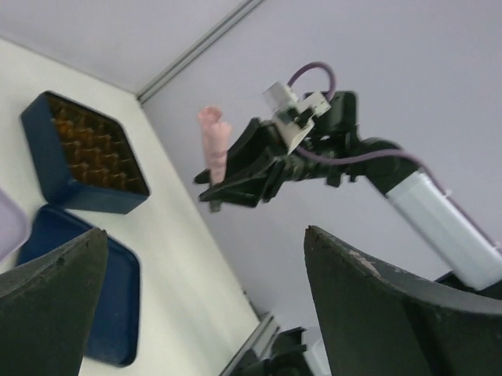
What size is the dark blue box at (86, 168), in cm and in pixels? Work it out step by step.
Actual size: about 20.8 cm
Edge pixels: (55, 93), (104, 212)
Apparent size = sqrt((104 - 55)^2 + (212 - 93)^2) = 129 px
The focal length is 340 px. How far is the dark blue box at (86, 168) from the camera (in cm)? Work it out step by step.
Depth = focal length * actual size / apparent size = 340 * 20.8 / 129 = 54.8 cm
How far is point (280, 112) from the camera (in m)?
0.377
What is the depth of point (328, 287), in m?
0.117
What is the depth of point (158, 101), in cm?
103.3
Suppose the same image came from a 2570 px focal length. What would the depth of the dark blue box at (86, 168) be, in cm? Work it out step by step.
Depth = focal length * actual size / apparent size = 2570 * 20.8 / 129 = 414.4 cm
